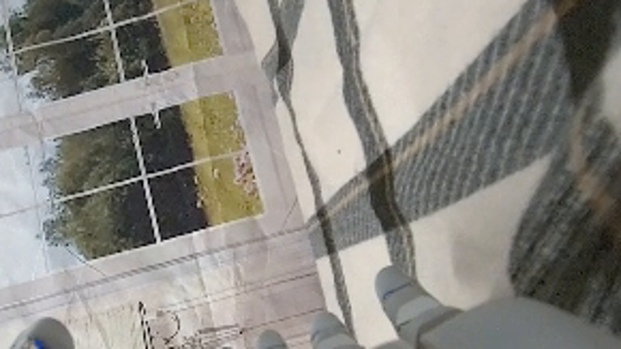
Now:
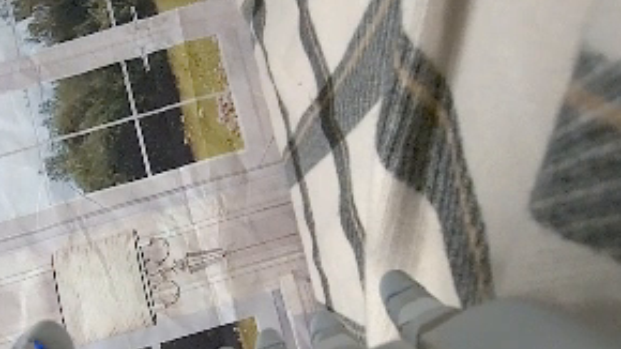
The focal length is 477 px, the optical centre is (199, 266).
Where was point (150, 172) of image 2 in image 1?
[159, 238]
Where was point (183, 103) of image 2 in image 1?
[196, 163]
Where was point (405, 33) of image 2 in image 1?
[604, 120]
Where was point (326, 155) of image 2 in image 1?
[374, 237]
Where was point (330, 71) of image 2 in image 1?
[389, 143]
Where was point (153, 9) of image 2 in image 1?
[165, 63]
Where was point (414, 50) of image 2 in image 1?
[617, 147]
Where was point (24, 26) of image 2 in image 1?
[27, 80]
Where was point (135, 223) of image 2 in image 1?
[142, 294]
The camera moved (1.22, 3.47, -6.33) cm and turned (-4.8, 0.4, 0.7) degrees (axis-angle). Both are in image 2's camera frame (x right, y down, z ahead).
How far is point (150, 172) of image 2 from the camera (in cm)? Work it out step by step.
Same point in image 1: (159, 238)
Lens distortion: small, but non-square pixels can throw off triangulation
Depth by eye: about 60.1 cm
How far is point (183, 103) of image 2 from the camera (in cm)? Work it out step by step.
Same point in image 1: (196, 163)
Lens distortion: small, but non-square pixels can throw off triangulation
Depth by eye: about 60.8 cm
